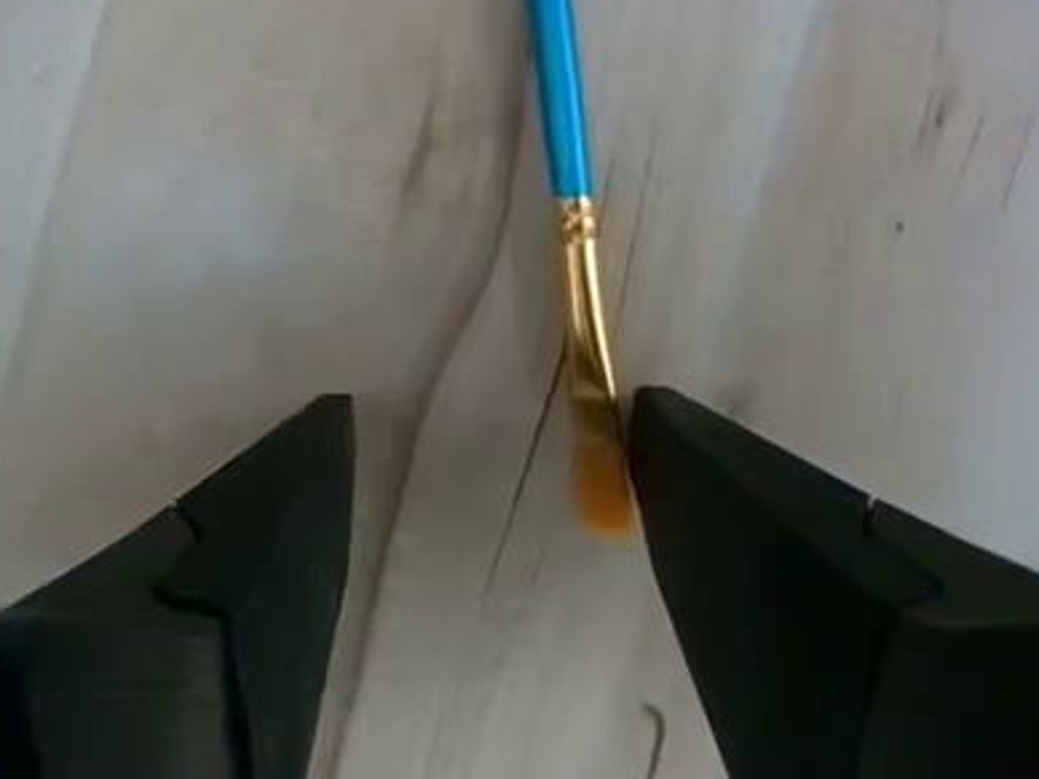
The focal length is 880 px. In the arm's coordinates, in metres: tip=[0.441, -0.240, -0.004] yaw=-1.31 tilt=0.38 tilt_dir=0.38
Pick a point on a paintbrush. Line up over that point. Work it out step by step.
Paintbrush: at (547, 33)
Going straight down, the gripper lands at: (515, 439)
Error right in the picture ≈ 0.004 m
Error up in the picture ≈ 0.050 m
Picture right, in the arm's axes = (cos(yaw), sin(yaw)) = (cos(-1.31), sin(-1.31)) = (0.258, -0.966)
Picture up, in the arm's axes = (-sin(yaw), cos(yaw)) = (0.966, 0.258)
Move = error right × picture right + error up × picture up = 0.004 × (0.258, -0.966) + 0.050 × (0.966, 0.258) = (0.049, 0.009) m
Goal = tip + move = (0.441, -0.240) + (0.049, 0.009) = (0.490, -0.231) m
Distance to move = √(0.049² + 0.009²) = 0.050 m
Already lined up (within 0.02 m)? 0.050 ≥ 0.02, so no
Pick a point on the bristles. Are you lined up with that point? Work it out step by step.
Bristles: at (598, 472)
Going straight down, the gripper lands at: (515, 439)
Error right in the picture ≈ 0.010 m
Error up in the picture ≈ -0.005 m
Picture right, in the arm's axes = (cos(yaw), sin(yaw)) = (cos(-1.31), sin(-1.31)) = (0.258, -0.966)
Picture up, in the arm's axes = (-sin(yaw), cos(yaw)) = (0.966, 0.258)
Move = error right × picture right + error up × picture up = 0.010 × (0.258, -0.966) + (-0.005) × (0.966, 0.258) = (-0.002, -0.011) m
Goal = tip + move = (0.441, -0.240) + (-0.002, -0.011) = (0.439, -0.251) m
Distance to move = √((-0.002)² + (-0.011)²) = 0.011 m
Lined up (within 0.02 m)? 0.011 < 0.02, so yes
